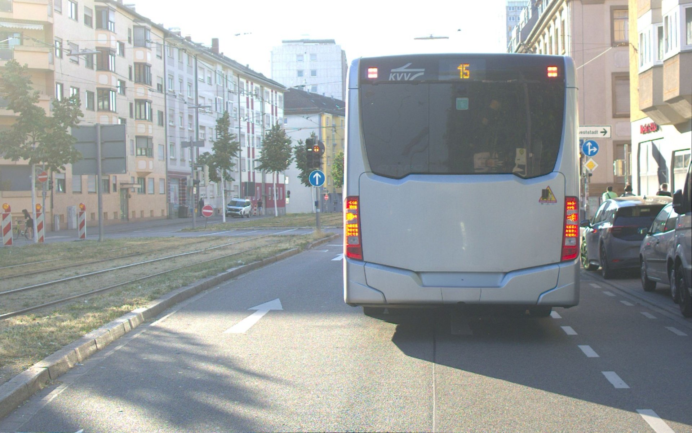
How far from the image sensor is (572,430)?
8342mm

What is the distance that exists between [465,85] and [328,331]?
344cm

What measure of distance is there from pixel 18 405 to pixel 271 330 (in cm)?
608

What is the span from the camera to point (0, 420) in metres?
8.30

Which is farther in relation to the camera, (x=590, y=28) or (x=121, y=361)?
(x=590, y=28)

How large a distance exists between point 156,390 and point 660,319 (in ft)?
27.0

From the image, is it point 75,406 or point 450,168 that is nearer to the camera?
point 75,406

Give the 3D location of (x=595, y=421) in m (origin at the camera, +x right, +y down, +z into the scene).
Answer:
(1.78, 1.46, 8.70)

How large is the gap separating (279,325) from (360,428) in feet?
23.1

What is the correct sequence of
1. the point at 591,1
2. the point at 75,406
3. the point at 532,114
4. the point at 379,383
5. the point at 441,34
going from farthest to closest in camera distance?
1. the point at 591,1
2. the point at 441,34
3. the point at 532,114
4. the point at 379,383
5. the point at 75,406

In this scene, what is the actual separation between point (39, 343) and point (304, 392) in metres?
3.57

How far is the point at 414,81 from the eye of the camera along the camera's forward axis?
12911mm

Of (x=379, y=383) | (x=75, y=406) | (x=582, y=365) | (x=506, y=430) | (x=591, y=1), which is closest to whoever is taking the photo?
(x=506, y=430)

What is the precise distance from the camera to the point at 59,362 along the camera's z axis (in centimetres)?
1083

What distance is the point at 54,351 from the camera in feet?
38.5

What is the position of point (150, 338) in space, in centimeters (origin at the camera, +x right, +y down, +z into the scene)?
(-218, 141, 1391)

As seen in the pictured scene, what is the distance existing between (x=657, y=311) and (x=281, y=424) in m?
9.93

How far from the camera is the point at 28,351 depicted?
1169cm

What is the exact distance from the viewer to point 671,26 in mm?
35854

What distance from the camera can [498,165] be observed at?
42.2ft

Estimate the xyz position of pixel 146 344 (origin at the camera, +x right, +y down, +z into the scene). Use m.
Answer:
(-2.13, 1.42, 13.38)

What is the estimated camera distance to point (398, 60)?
42.7ft

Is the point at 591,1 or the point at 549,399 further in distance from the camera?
the point at 591,1
